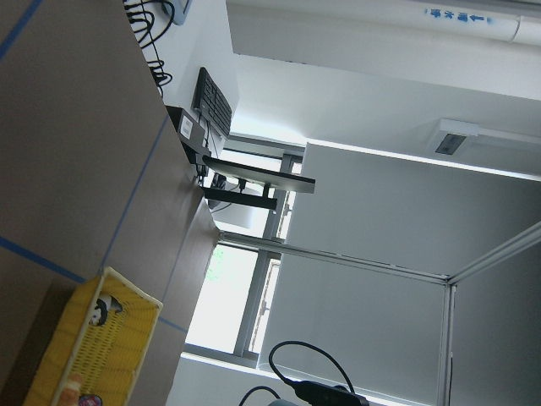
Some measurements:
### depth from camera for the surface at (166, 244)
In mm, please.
Roughly 1009 mm.

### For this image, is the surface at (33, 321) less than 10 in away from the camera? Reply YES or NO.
NO.

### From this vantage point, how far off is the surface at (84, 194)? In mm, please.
Around 658 mm.

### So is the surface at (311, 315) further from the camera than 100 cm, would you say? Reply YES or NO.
YES.

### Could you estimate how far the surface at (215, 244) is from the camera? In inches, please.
Estimated at 55.1 in.

